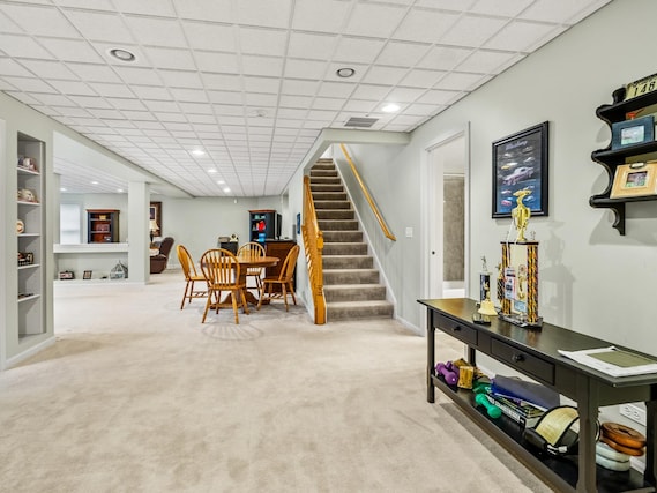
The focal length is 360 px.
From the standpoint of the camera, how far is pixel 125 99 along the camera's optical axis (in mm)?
3216

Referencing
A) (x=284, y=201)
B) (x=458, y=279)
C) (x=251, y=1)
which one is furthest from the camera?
(x=284, y=201)

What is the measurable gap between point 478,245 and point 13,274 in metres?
4.09

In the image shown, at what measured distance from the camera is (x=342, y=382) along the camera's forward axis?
112 inches

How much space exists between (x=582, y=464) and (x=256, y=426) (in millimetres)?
1611

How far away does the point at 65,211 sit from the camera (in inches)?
436

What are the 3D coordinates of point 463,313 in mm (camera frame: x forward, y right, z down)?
(2252, 825, 411)

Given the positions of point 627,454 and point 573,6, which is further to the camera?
point 573,6

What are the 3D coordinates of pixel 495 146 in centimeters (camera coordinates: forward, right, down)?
(285, 129, -77)

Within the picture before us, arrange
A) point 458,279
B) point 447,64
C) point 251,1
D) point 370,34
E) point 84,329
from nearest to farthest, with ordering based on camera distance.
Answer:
point 251,1
point 370,34
point 447,64
point 84,329
point 458,279

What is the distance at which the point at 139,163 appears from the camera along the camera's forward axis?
6.17m

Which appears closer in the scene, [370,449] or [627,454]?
[627,454]

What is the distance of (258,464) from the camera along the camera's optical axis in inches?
71.4

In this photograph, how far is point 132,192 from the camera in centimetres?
797

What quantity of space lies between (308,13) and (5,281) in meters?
3.26

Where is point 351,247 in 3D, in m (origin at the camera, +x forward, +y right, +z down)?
(6.00, 0.37, 0.02)

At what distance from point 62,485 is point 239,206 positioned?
432 inches

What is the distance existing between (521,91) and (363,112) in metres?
1.48

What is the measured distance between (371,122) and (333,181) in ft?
12.9

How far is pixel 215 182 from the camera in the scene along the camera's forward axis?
8491mm

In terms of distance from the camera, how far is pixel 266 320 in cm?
484

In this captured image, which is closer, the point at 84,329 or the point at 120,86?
the point at 120,86

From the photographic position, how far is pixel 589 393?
4.53 feet
